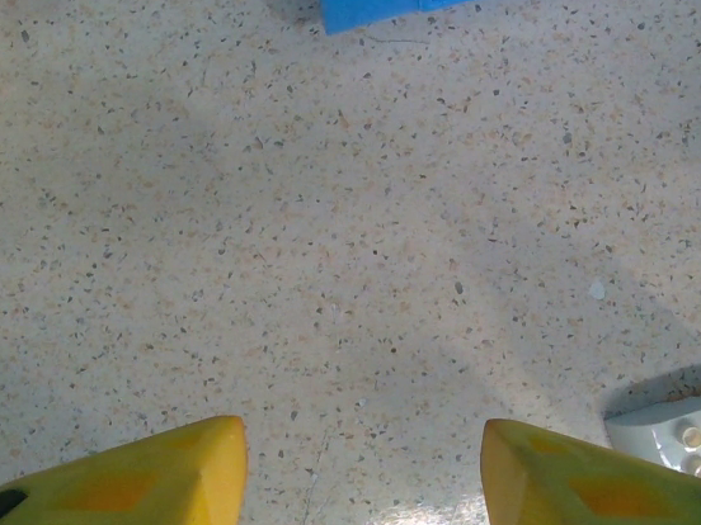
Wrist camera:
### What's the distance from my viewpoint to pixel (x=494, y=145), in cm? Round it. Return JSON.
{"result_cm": 23}

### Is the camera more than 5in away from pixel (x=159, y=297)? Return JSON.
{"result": true}

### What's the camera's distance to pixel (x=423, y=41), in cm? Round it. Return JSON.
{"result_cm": 23}

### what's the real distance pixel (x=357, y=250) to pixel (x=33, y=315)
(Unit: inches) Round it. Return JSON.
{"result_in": 6}

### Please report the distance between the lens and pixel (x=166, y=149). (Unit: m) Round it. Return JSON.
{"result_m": 0.23}

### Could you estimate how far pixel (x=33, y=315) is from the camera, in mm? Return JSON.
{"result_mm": 229}

